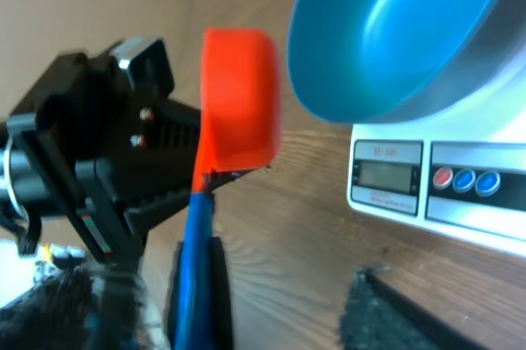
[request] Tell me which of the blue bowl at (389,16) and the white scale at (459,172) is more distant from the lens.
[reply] the blue bowl
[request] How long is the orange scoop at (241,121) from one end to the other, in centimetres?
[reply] Around 5.7 centimetres long.
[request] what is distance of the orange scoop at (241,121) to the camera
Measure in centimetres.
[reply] Depth: 13.3 centimetres.
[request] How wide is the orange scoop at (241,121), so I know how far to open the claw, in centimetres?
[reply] It measures about 3.0 centimetres.
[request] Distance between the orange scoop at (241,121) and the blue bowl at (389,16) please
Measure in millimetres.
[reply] Roughly 218 millimetres.
